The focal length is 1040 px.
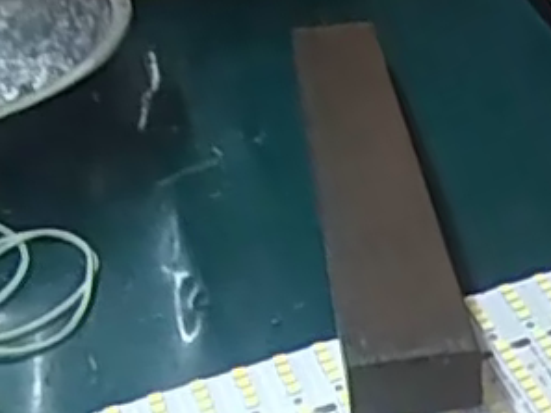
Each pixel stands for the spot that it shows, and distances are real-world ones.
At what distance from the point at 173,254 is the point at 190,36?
0.472 feet

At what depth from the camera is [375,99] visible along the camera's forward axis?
0.350 m

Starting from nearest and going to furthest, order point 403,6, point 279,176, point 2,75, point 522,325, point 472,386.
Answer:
1. point 472,386
2. point 522,325
3. point 279,176
4. point 2,75
5. point 403,6

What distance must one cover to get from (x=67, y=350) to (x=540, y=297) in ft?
0.440

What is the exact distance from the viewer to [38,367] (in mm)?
296

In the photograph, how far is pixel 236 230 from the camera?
33.7cm

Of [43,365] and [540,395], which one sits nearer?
[540,395]

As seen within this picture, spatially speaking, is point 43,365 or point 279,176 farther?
point 279,176

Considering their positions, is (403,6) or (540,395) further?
(403,6)

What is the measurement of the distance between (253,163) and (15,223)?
80 mm

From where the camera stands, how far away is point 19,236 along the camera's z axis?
13.30 inches

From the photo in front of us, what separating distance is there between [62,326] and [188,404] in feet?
0.203

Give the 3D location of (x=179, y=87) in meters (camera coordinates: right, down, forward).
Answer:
(-0.037, -0.045, 0.407)

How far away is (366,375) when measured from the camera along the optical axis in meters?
0.242

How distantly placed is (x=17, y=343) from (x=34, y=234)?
0.144 feet

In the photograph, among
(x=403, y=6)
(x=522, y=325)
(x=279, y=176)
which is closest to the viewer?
(x=522, y=325)

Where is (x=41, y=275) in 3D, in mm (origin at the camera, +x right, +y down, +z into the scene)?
(-71, 21, 328)

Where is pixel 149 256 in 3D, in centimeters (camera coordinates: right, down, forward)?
(-3.9, 1.6, 33.1)

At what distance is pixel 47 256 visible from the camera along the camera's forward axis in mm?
335

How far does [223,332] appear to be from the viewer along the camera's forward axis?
0.984ft

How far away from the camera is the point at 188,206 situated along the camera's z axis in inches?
13.75

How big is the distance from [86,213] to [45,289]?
0.034m

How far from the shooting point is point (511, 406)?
9.98 inches
